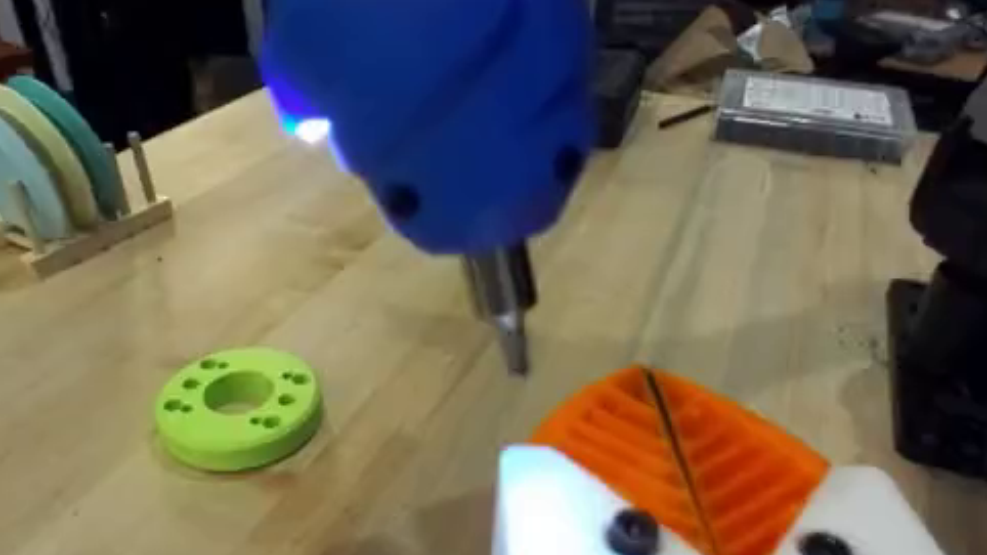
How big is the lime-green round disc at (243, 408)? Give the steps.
Physical size ≈ 8.6 cm
Edges: (156, 420), (320, 399)
Size in the image = √((320 − 156)² + (420 − 399)²) = 165 px
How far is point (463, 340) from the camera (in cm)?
49.5
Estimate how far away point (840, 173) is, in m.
0.743
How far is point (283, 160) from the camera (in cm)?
73.2
